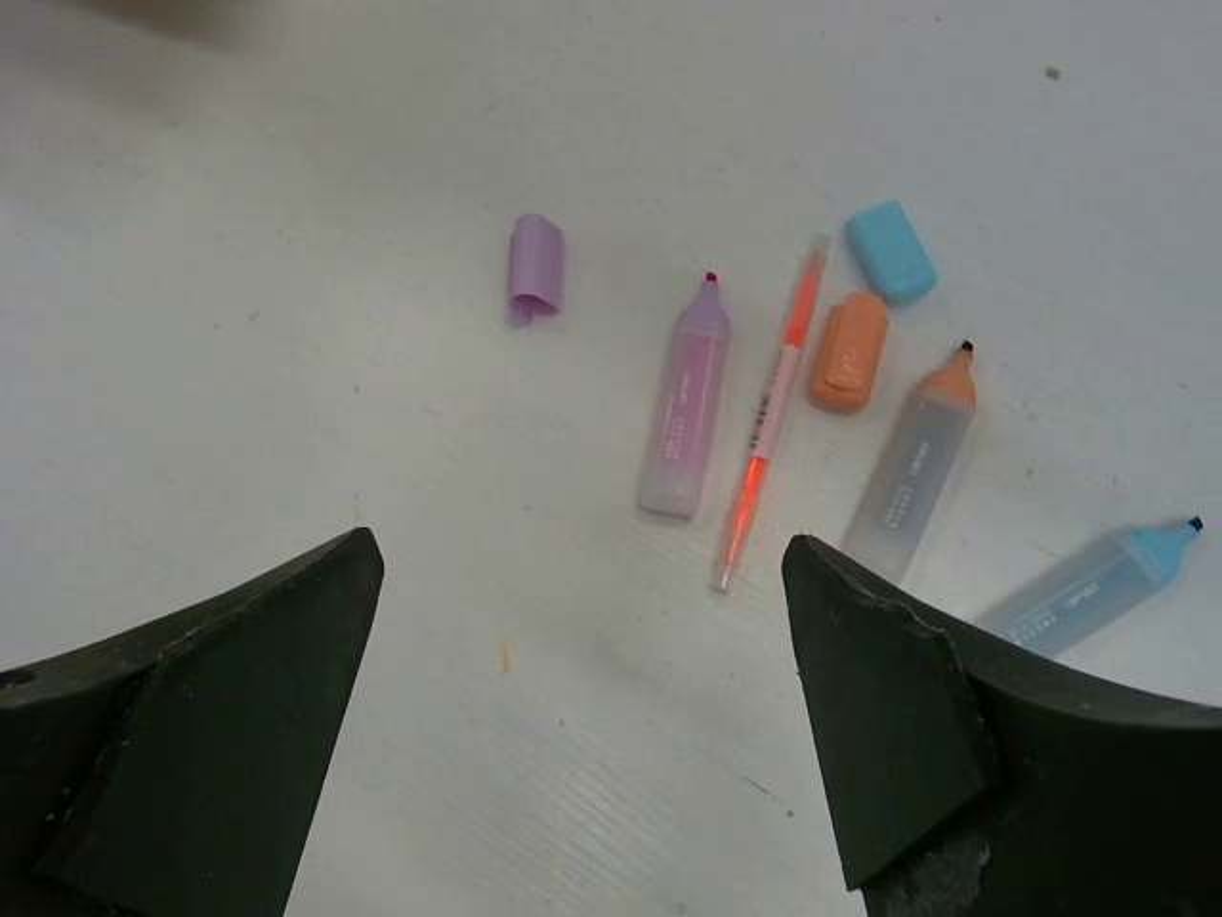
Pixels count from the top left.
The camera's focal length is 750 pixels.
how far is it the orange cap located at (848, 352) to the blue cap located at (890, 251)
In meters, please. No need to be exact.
0.05
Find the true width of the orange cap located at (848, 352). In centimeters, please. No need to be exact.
2
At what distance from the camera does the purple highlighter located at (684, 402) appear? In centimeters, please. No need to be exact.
30
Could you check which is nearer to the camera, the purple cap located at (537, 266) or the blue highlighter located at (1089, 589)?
blue highlighter
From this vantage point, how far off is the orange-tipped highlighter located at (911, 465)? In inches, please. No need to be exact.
11
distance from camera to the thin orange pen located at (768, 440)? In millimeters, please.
296
